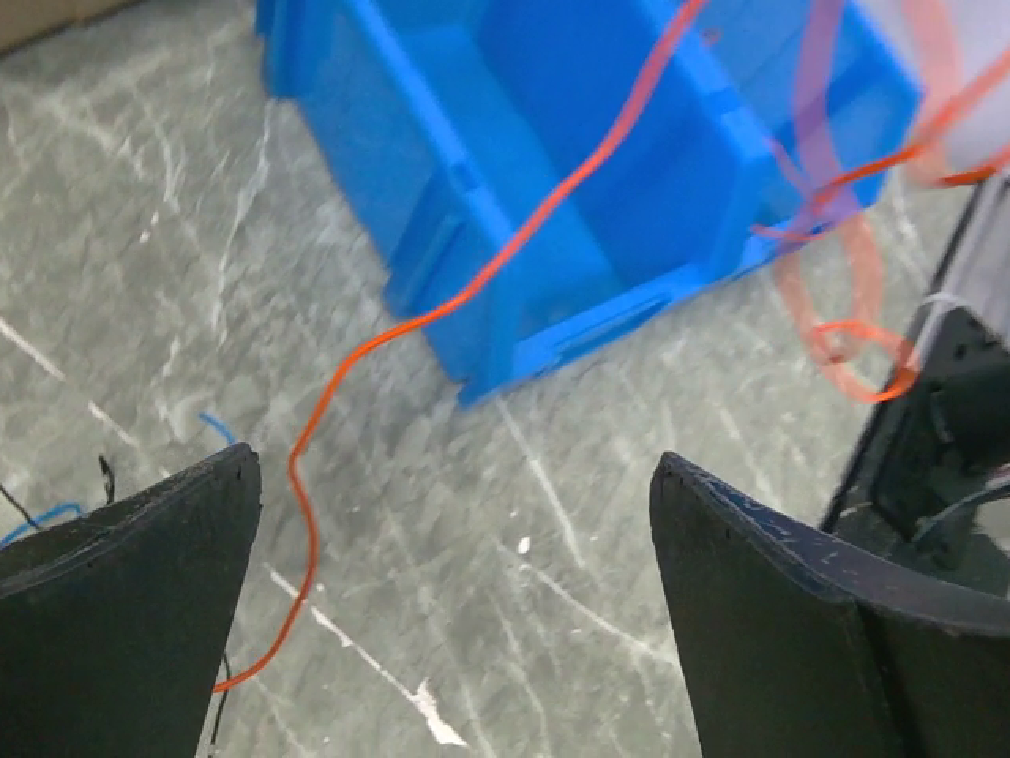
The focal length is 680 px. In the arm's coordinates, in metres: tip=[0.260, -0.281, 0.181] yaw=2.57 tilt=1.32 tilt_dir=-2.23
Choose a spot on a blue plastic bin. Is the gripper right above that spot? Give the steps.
Blue plastic bin: pixel (458, 93)
Going straight down, the gripper lands at: (336, 571)
Gap right in the picture ≈ 0.042 m
Gap up in the picture ≈ 0.275 m
Picture right, in the arm's axes = (cos(yaw), sin(yaw)) = (cos(2.57), sin(2.57)) = (-0.841, 0.541)
Picture up, in the arm's axes = (-sin(yaw), cos(yaw)) = (-0.541, -0.841)
Move = gap right * picture right + gap up * picture up = 0.042 * (-0.841, 0.541) + 0.275 * (-0.541, -0.841) = (-0.184, -0.209) m
Target = tip + move = (0.260, -0.281) + (-0.184, -0.209) = (0.076, -0.490) m
Length of the move = sqrt((-0.184)^2 + (-0.209)^2) = 0.278 m
Lined up (within 0.02 m)? 0.278 >= 0.02, so no
